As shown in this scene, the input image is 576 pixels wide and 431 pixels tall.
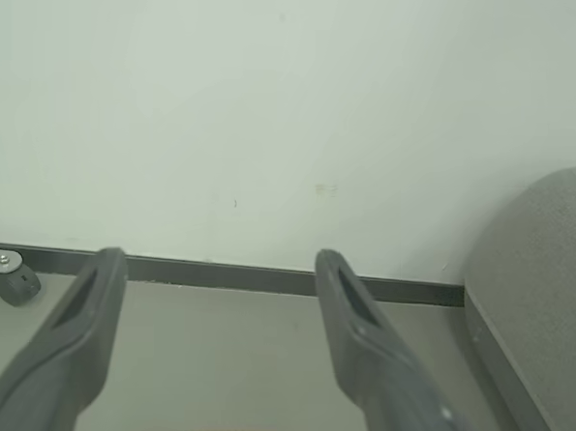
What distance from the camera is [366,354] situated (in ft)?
0.33

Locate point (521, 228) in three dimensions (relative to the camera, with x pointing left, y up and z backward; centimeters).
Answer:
(-30.3, -1.9, -66.8)

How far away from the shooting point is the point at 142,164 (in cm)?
63.7

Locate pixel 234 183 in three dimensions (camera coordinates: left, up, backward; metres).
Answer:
(0.076, 0.046, -0.675)

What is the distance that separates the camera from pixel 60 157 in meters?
0.61

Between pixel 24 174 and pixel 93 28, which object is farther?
pixel 24 174

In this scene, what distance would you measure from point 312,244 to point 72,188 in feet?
1.22

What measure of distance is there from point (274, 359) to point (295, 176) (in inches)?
10.56

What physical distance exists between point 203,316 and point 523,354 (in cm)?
43.2

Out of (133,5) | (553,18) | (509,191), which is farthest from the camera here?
(509,191)

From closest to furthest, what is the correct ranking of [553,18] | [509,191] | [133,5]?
[133,5], [553,18], [509,191]

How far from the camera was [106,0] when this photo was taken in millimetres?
521

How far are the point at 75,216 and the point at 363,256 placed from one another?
453 millimetres

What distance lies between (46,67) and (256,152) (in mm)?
285

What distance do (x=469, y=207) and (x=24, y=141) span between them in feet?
2.11

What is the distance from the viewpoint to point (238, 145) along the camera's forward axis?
643mm

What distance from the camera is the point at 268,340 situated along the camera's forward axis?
71.3cm

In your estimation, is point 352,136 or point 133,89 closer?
point 133,89

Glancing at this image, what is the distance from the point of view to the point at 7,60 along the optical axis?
53.5 centimetres

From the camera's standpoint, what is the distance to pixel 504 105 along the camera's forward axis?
666mm

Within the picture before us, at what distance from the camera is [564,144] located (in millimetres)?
713

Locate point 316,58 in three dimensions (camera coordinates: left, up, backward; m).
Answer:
(-0.032, 0.189, -0.595)

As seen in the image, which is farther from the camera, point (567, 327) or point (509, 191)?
point (509, 191)
